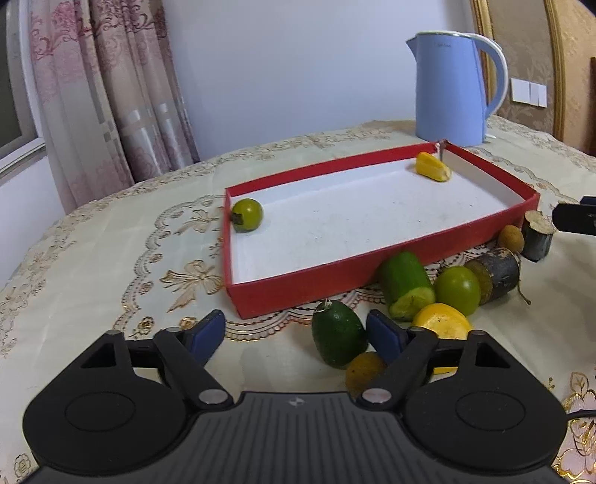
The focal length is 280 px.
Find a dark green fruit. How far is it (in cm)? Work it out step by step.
Pixel: (338, 331)
Opposite edges: (315, 344), (359, 319)
Size in pixels = sqrt((359 - 315)^2 + (344 - 319)^2) = 51 px
Physical size ≈ 2.6 cm
Distance = focal length * physical size / size in pixels = 280 * 2.6 / 51 = 14.3 cm
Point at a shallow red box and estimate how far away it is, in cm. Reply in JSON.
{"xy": [255, 263], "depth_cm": 25.3}
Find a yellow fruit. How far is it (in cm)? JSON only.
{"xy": [429, 165], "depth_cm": 32.5}
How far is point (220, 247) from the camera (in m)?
0.289
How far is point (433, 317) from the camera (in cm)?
14.4
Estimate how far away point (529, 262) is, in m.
0.189
